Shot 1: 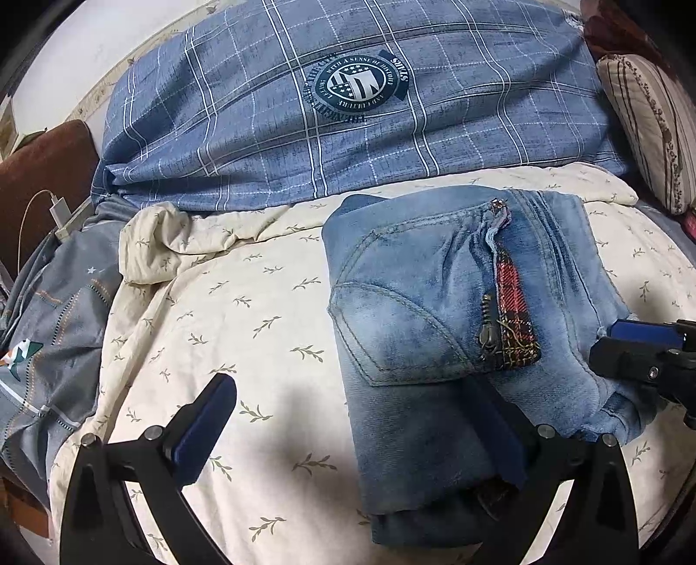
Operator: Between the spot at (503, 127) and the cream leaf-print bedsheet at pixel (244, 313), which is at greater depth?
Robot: the spot at (503, 127)
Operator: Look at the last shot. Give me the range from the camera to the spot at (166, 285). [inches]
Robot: Close to 11.6 in.
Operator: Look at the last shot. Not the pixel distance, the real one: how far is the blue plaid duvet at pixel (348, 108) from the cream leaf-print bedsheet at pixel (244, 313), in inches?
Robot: That's roughly 12.1 in.
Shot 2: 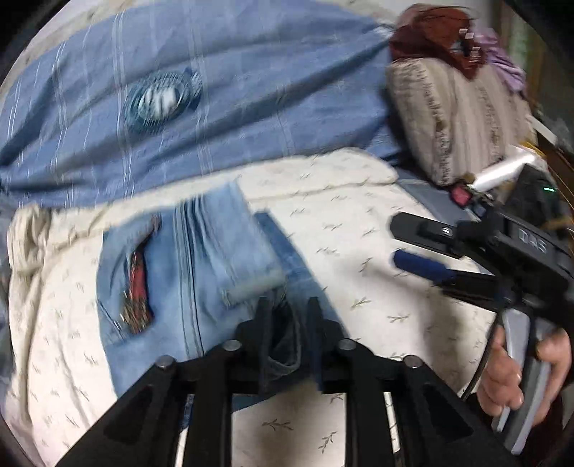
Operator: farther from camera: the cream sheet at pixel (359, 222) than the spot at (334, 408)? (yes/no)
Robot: Yes
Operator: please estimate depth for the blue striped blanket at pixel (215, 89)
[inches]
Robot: Estimated at 12.6 in.
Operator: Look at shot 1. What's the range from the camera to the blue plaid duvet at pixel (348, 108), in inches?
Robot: Estimated at 12.1 in.
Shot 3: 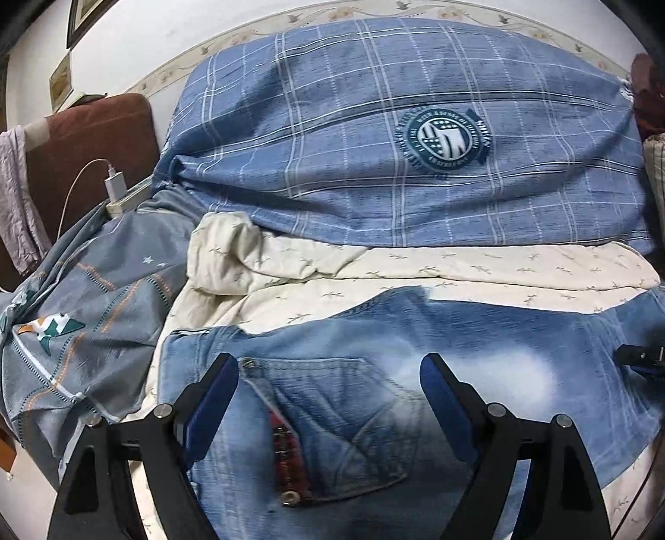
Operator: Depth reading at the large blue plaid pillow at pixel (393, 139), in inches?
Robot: Maybe 14.5 in.
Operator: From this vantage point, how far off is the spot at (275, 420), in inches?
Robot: Maybe 5.9 in.
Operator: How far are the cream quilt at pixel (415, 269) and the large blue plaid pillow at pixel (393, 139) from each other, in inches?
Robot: Around 8.1 in, point to point.
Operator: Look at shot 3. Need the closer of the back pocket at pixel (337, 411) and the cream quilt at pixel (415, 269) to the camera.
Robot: That's the back pocket.
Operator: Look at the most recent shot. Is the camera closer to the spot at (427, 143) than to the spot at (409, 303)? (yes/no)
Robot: No
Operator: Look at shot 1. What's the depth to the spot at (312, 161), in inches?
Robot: That's 13.8 in.
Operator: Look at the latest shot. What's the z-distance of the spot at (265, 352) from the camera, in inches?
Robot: I'd say 7.8 in.
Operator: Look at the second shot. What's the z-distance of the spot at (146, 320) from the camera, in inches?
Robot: The spot at (146, 320) sits about 5.9 in away.
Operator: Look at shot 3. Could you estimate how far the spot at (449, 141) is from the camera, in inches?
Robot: Approximately 13.6 in.
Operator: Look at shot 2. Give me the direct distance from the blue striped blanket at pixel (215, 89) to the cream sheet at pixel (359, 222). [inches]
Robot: Roughly 13.9 in in a straight line.
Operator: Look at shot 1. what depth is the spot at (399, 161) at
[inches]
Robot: Close to 13.2 in.
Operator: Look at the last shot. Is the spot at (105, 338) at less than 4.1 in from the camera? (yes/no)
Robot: No
